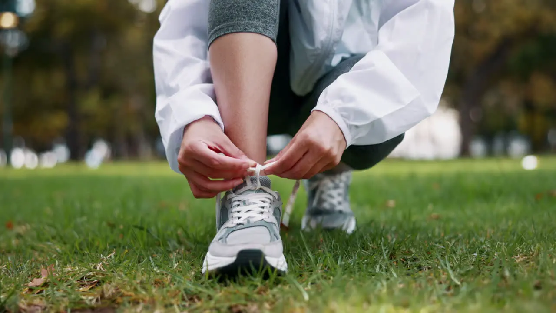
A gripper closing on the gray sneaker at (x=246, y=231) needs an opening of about 86mm.
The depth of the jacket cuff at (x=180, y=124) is 991mm.
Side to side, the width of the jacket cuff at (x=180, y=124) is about 89mm.
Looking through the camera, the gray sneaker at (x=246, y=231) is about 945mm away.
